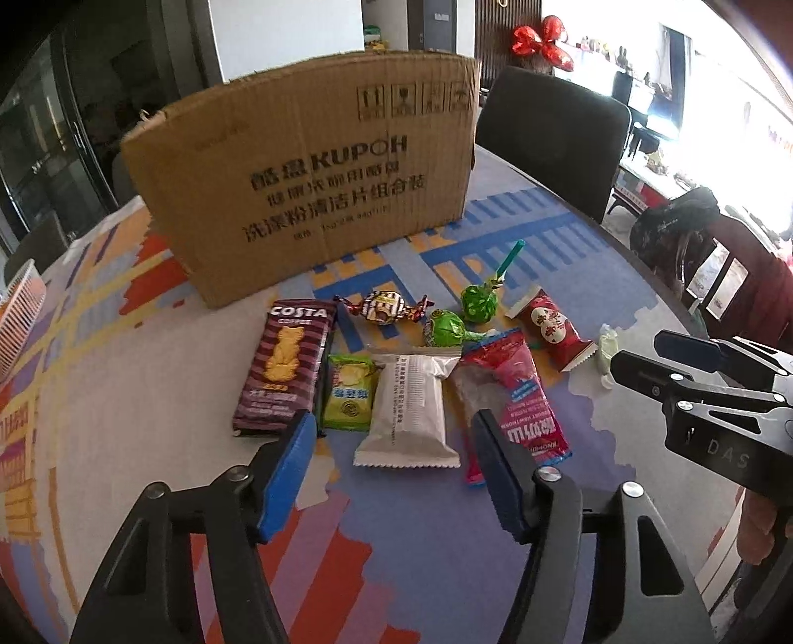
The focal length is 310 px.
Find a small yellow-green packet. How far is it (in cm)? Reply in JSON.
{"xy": [348, 392], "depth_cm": 15.6}
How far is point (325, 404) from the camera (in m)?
0.160
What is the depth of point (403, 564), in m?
0.117
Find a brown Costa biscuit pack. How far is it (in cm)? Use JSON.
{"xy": [285, 369], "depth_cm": 15.8}
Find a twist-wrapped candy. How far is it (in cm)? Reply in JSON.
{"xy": [382, 307], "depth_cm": 18.3}
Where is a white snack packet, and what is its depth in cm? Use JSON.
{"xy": [409, 404], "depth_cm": 13.9}
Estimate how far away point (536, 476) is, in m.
0.070
